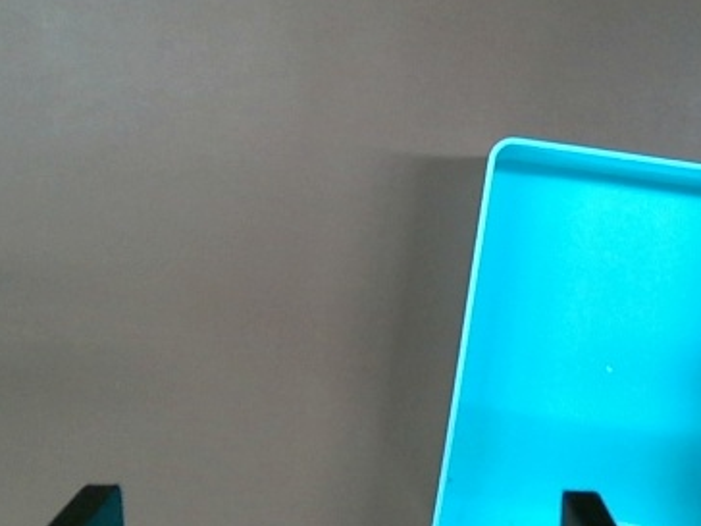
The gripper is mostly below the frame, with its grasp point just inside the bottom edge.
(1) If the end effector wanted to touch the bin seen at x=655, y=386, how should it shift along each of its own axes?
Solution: 20.6cm right, 9.9cm down, 37.8cm forward
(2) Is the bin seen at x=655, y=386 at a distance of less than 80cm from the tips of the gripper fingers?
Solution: Yep
